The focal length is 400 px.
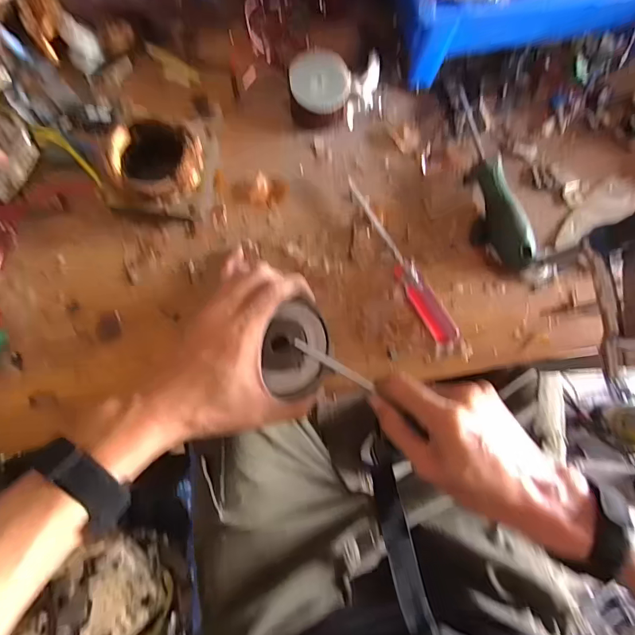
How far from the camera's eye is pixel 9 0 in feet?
1.118

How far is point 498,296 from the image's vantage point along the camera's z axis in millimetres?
372

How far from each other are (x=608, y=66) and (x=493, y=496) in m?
0.453

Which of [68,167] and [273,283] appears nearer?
[273,283]

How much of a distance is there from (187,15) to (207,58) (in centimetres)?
3.6

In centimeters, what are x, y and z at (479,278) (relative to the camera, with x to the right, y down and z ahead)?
(15.1, -3.7, 37.2)

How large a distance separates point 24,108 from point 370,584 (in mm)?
610

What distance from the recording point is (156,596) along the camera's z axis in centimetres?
57.4

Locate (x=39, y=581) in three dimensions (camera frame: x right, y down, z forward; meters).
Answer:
(-0.157, 0.148, 0.233)

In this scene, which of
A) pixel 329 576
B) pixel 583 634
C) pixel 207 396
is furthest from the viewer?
pixel 583 634

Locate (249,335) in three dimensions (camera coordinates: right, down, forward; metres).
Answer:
(-0.049, 0.013, 0.291)

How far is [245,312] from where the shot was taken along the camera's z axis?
0.295 m

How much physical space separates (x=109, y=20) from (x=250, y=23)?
0.447ft

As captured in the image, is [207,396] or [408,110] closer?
[207,396]

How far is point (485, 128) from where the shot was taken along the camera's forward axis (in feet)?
1.311

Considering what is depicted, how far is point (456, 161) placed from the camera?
1.264 ft

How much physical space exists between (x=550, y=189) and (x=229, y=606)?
21.83 inches

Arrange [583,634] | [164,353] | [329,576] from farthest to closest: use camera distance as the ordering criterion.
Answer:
[583,634] → [329,576] → [164,353]

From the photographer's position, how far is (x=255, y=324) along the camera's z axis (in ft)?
0.964

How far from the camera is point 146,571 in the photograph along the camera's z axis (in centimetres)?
57.7

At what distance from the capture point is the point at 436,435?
27.9 centimetres

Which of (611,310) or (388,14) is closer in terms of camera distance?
(611,310)

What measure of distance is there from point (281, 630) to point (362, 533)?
132 mm
